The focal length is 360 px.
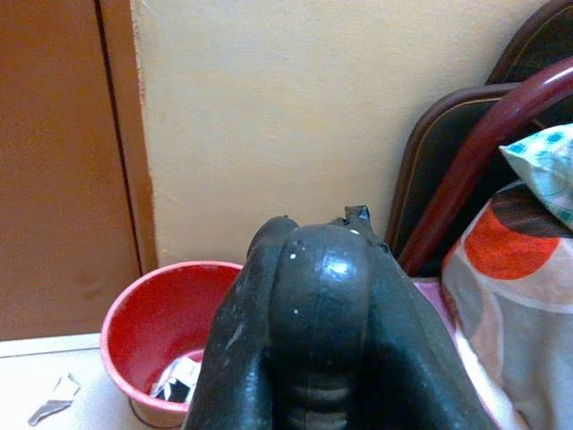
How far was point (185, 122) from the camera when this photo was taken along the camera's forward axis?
0.542 metres

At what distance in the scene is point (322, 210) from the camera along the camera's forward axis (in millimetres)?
686

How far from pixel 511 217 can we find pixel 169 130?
1.621ft

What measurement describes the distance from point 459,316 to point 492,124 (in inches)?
11.32

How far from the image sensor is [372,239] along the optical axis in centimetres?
7.1

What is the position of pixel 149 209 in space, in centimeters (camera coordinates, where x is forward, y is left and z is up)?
(62.9, 23.9, 0.2)

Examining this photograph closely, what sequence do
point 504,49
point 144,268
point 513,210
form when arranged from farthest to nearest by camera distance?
point 144,268
point 504,49
point 513,210

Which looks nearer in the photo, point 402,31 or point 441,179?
point 402,31

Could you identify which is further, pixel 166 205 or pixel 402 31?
pixel 166 205

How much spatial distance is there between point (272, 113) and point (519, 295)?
41.6 cm

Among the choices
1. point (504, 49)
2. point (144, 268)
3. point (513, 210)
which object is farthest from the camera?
point (144, 268)

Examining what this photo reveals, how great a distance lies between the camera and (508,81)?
55.2 cm

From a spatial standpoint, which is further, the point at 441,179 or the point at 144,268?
the point at 144,268

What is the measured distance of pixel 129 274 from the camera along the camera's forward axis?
2.383ft

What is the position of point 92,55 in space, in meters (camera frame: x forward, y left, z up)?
(0.469, 0.251, 0.199)

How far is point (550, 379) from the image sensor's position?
0.422 m

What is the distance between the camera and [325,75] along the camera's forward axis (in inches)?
20.71

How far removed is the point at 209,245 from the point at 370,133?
36.3cm

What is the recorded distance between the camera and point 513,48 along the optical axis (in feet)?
1.734

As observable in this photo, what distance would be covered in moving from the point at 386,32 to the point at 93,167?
47.7cm

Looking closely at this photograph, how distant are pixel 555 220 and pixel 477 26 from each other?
0.287 m

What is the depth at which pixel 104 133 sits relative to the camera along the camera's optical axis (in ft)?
1.758

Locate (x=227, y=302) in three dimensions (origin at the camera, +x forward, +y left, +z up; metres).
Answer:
(0.068, 0.011, -0.017)
